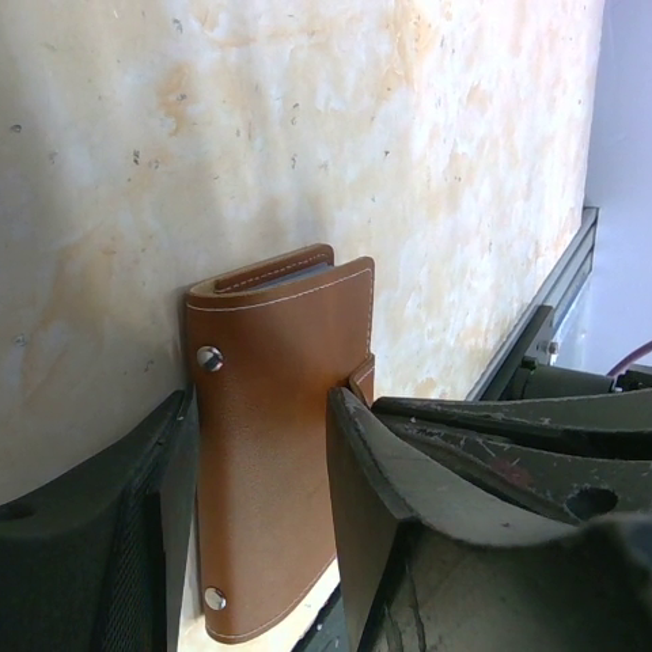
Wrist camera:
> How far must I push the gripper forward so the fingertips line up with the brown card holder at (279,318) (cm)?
Estimated 1.8 cm.
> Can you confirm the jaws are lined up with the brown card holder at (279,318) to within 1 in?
yes
